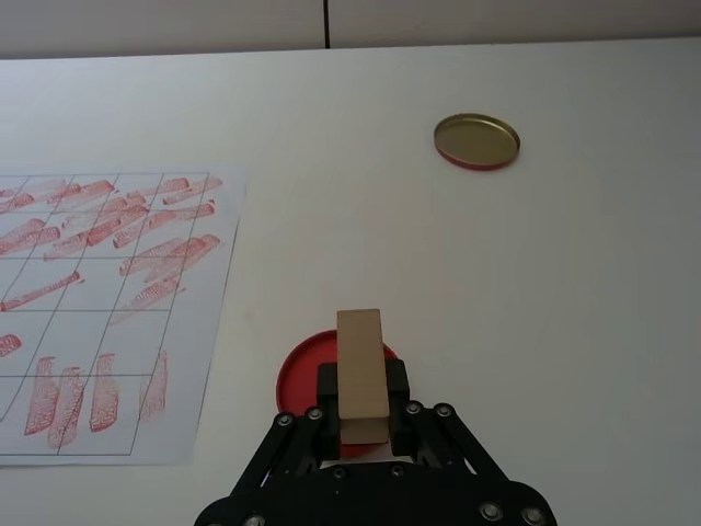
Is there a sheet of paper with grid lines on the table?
Yes, on the left.

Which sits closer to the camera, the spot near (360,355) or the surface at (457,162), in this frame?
The spot near (360,355)

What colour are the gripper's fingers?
The gripper's fingers are black.

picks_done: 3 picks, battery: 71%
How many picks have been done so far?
3 picks have been done so far.

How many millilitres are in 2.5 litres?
There are 2500 millilitres in 2.5 litres.

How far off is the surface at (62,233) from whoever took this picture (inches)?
Roughly 11.1 in

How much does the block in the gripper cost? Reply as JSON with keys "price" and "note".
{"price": null, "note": "can't tell the price from the photo"}

